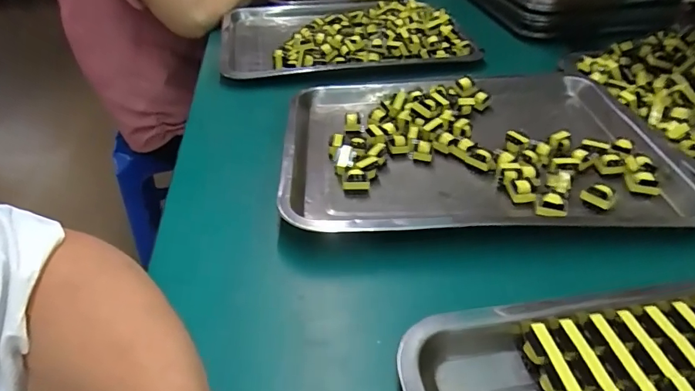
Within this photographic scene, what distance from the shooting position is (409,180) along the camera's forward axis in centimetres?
46.7

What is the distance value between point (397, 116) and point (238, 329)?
0.311 m

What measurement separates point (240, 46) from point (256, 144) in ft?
1.058

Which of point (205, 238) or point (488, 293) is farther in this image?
point (205, 238)

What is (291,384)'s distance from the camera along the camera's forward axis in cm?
29.5

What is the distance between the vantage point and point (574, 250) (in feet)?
1.231

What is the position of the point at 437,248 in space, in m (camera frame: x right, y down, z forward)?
(0.072, 0.043, 0.373)

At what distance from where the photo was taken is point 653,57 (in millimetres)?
560

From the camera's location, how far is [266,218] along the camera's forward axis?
1.399ft

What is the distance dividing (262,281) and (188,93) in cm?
71.2

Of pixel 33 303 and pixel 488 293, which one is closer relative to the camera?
pixel 33 303

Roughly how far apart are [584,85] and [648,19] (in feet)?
0.929

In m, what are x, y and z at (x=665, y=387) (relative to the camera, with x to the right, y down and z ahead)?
(0.184, 0.111, 0.269)

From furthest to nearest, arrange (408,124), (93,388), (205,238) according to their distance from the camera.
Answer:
(408,124)
(205,238)
(93,388)

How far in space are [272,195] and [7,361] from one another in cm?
24.5

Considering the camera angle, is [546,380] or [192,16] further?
[192,16]

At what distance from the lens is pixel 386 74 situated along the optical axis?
650mm

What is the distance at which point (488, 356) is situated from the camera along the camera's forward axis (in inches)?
12.16

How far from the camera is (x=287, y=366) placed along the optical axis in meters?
0.306

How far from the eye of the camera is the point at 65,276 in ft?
0.859

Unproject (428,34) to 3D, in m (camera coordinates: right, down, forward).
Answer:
(0.128, -0.254, 0.723)

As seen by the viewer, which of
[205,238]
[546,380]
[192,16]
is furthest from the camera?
[192,16]

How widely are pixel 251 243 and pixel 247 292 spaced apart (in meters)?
0.054
